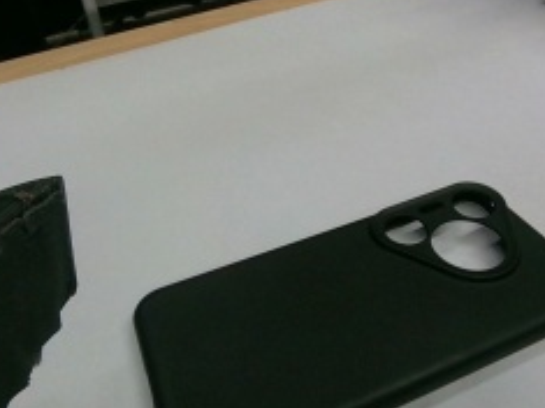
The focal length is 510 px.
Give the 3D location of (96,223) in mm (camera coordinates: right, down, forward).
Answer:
(-87, 10, 249)

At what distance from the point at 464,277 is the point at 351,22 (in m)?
0.29

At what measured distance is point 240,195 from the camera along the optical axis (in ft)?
0.84

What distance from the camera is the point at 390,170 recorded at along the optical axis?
0.867 ft

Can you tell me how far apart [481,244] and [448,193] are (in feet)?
0.10

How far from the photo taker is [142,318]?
0.19 meters

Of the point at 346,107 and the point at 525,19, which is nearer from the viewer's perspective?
the point at 346,107

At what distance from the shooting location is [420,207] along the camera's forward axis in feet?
0.74

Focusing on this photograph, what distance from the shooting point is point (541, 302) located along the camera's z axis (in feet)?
0.60

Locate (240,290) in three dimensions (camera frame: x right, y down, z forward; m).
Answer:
(-0.013, 0.034, 0.198)

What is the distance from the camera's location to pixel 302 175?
0.27m

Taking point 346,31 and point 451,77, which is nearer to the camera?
point 451,77

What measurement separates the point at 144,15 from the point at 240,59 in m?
1.87

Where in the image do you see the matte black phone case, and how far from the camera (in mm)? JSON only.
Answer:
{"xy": [349, 321], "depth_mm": 184}

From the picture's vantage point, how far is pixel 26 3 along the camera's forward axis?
4.871ft

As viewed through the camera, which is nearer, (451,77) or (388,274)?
(388,274)

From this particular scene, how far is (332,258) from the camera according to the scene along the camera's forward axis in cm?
20.7

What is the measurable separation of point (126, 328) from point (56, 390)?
0.106 feet
